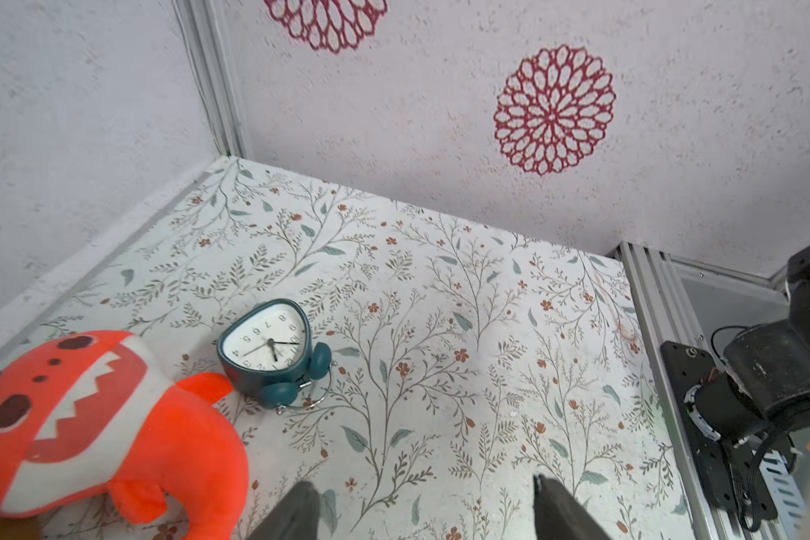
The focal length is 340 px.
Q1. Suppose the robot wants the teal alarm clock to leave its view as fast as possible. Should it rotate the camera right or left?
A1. Right

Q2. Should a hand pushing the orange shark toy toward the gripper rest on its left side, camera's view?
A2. Yes

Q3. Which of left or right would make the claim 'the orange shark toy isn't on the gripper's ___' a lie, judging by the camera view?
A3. Left

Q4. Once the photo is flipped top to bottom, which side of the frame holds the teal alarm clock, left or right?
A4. Left

